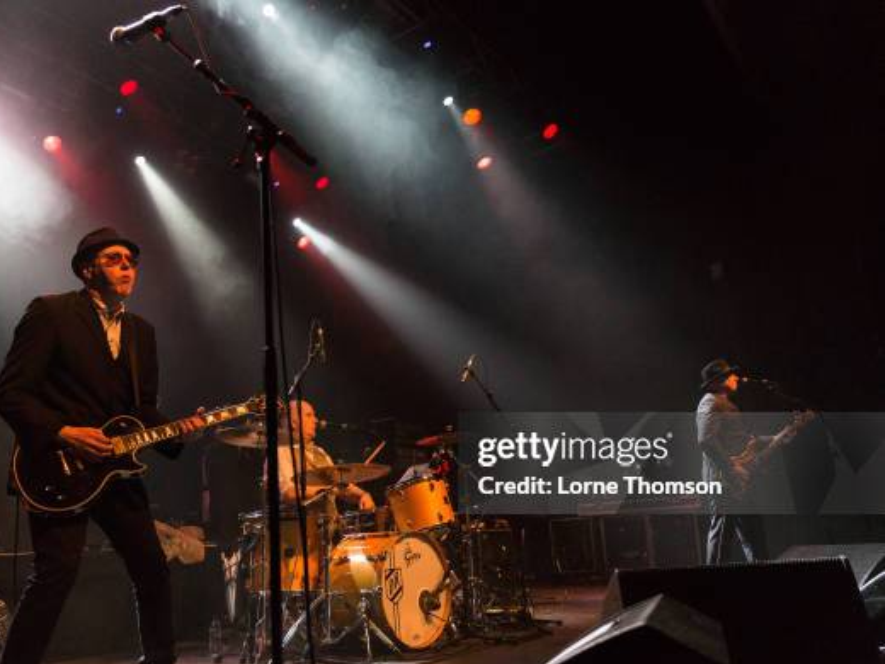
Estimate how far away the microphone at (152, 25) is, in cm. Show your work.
Opposite edges: (109, 36), (187, 10)
True size parallel to the image plane: about 36.6 cm
Size in pixels = sqrt((187 - 109)^2 + (36 - 10)^2) = 82 px
Focal length: about 710 px
Distance from the camera = focal length * true size / size in pixels = 710 * 36.6 / 82 = 316.9 cm
